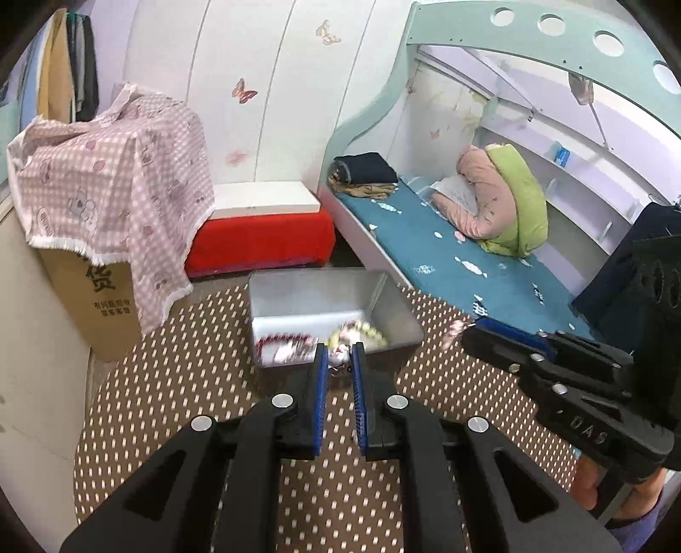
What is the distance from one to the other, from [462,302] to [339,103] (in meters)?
1.150

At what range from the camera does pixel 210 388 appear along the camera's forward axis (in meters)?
0.201

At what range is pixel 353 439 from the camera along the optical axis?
0.198 metres

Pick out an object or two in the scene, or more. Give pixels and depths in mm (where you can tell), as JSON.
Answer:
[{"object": "red bench", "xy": [259, 238], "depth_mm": 1150}, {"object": "small pink-white trinket", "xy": [339, 353]}, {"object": "blue sheet", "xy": [447, 259], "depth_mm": 1040}, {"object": "round polka-dot table", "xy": [179, 383], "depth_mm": 194}, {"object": "pink checked cloth", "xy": [111, 200]}, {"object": "grey metal box", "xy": [383, 302], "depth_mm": 280}]

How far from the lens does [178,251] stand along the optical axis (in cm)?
71.1

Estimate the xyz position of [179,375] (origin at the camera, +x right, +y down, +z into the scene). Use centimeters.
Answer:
(-14.9, 8.4, 20.0)

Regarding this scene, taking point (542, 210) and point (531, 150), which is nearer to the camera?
point (542, 210)

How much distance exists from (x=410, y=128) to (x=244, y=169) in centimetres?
102.3

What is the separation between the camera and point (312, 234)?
127.0 centimetres

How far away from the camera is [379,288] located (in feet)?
0.927

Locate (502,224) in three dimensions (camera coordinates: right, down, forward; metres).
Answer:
(0.819, -0.305, 1.137)

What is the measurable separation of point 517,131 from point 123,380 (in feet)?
7.092

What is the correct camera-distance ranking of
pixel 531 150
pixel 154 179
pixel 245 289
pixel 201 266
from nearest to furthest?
pixel 245 289
pixel 154 179
pixel 201 266
pixel 531 150

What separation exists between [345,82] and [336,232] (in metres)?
0.842

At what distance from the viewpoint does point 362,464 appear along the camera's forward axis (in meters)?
0.183

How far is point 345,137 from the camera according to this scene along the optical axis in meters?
1.290

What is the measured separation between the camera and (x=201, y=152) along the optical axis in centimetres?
92.2

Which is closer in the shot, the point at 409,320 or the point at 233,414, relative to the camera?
the point at 233,414
